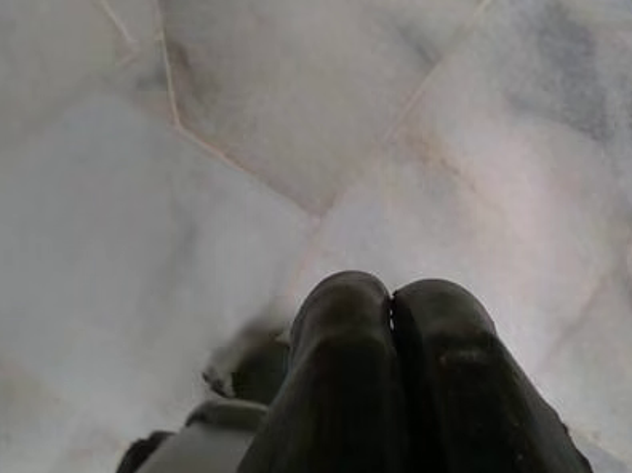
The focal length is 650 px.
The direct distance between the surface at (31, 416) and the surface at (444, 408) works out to 0.681 m.
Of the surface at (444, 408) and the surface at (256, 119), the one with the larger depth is the surface at (256, 119).
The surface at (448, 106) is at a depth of 0.671 m.
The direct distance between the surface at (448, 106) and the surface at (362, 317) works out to 0.628 m.
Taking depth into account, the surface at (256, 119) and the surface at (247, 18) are 0.105 m apart.
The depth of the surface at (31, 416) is 0.653 m.
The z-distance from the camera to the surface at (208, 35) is 0.674 m.
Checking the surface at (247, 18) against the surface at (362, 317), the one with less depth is the surface at (362, 317).
